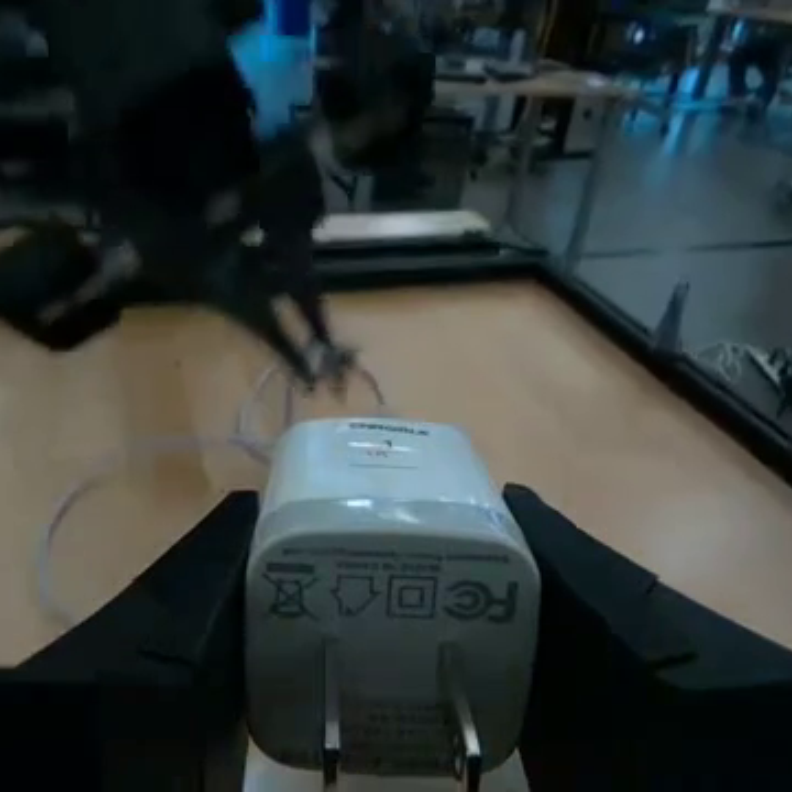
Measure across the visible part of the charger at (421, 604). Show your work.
True size ≈ 3.1 cm
Edges: (245, 603), (537, 606)
Apparent size = √((537 − 245)² + (606 − 603)²) = 292 px
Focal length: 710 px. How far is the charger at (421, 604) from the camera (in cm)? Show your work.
Distance from the camera = focal length × true size ÷ apparent size = 710 × 3.1 ÷ 292 = 7.5 cm
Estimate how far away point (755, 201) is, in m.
3.94
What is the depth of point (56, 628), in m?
0.32
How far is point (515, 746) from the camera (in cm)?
8.0
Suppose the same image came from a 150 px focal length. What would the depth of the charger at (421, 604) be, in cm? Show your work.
Distance from the camera = focal length × true size ÷ apparent size = 150 × 3.1 ÷ 292 = 1.6 cm
